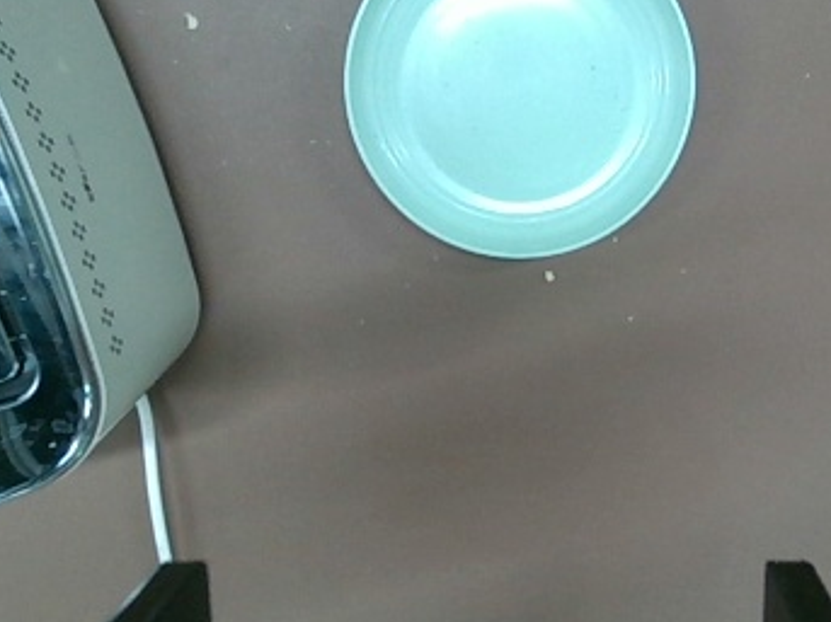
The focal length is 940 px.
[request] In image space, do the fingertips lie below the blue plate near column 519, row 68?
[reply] yes
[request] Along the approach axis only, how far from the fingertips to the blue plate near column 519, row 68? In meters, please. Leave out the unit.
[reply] 0.39
